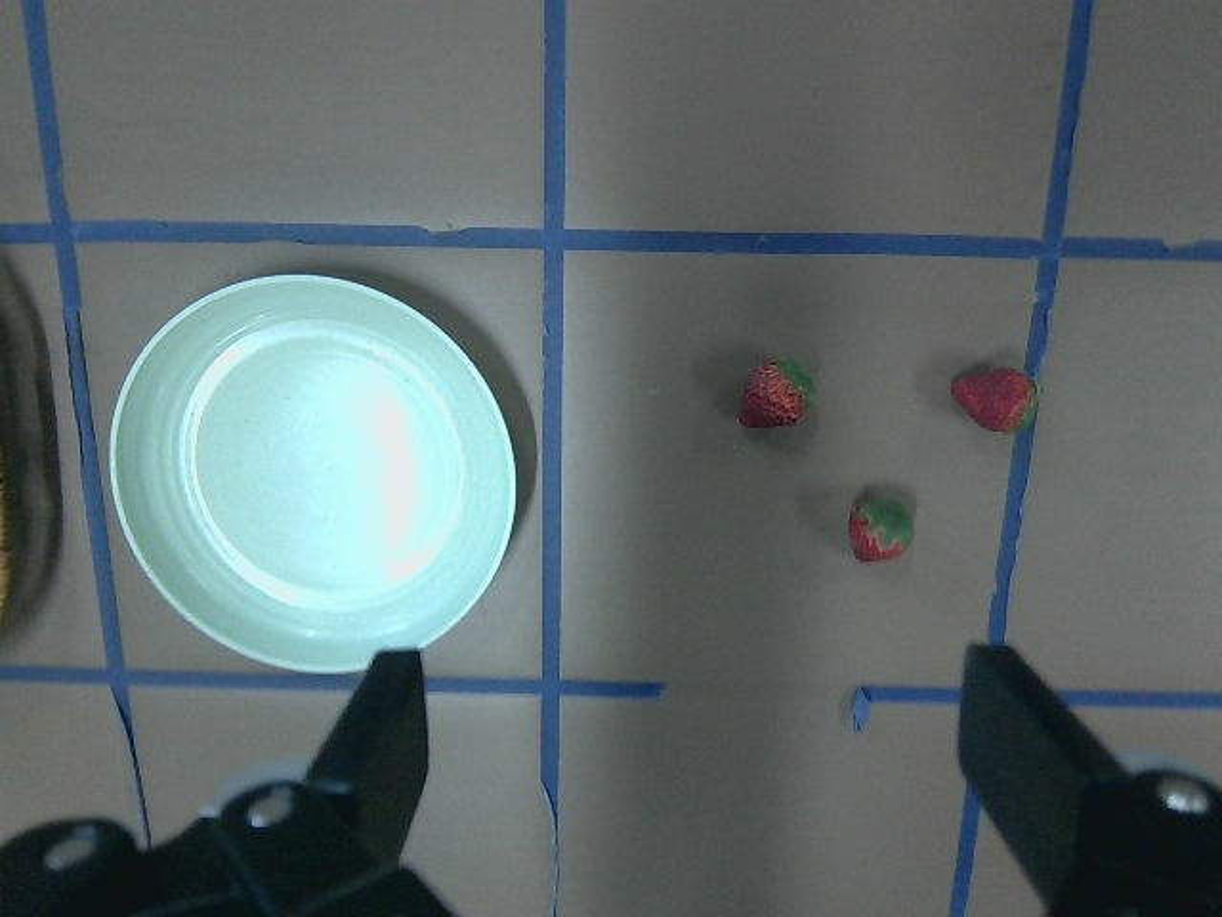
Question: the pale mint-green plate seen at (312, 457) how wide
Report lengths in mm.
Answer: About 200 millimetres, judging by the image.

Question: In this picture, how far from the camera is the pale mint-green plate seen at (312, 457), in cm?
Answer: That's 45.4 centimetres.

